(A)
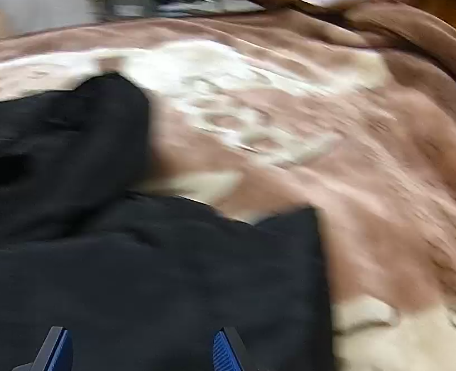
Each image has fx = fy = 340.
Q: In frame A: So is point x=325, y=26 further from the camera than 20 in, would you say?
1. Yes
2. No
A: 1
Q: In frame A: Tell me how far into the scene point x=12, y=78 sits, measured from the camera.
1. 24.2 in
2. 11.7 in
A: 1
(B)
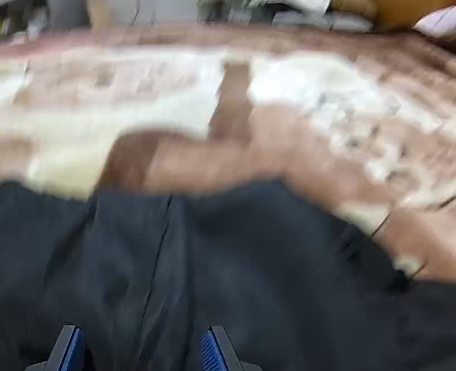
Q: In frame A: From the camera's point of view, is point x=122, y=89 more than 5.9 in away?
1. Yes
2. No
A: 1
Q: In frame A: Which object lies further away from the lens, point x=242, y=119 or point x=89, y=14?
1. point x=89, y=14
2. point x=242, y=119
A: 1
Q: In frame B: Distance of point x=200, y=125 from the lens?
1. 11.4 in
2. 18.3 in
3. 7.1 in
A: 2
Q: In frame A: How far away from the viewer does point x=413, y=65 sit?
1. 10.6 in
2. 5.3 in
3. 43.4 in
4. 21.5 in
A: 4
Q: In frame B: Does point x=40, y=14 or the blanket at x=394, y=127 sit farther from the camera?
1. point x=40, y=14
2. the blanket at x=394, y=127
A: 1
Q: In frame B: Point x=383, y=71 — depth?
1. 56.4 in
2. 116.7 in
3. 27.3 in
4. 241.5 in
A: 3
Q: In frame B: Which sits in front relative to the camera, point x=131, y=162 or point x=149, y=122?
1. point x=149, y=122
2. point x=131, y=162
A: 2
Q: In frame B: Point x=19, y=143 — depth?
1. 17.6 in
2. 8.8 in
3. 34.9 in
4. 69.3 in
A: 1
